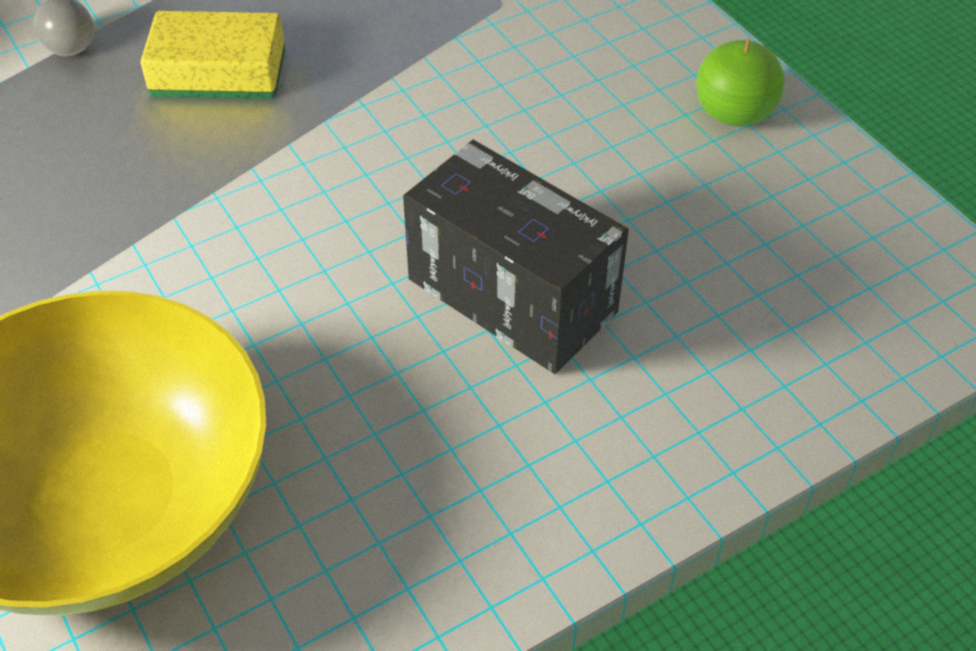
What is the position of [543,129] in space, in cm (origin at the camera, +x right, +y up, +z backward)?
(3.9, 14.0, -90.5)

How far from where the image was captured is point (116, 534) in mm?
690

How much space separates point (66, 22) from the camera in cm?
92.2

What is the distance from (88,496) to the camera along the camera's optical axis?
705 millimetres

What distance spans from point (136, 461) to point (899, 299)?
47.7 centimetres

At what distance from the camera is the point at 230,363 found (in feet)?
2.334

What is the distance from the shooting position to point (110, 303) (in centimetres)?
72.7

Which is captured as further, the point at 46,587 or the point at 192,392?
the point at 192,392

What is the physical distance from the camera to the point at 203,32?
919mm

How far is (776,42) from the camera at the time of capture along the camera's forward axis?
7.538ft

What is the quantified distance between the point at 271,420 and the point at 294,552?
0.295ft

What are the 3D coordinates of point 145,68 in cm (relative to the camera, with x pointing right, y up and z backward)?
(-24.4, 18.3, -90.3)

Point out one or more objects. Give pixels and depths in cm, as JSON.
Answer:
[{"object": "bowl", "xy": [117, 447], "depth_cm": 72.6}, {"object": "box", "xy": [515, 254], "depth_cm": 72.3}]

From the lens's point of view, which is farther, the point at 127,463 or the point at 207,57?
the point at 207,57

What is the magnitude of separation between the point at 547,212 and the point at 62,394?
30.1 cm

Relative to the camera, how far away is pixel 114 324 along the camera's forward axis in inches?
28.93

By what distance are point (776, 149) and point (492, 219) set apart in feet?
0.850

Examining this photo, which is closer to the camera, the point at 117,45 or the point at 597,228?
the point at 597,228
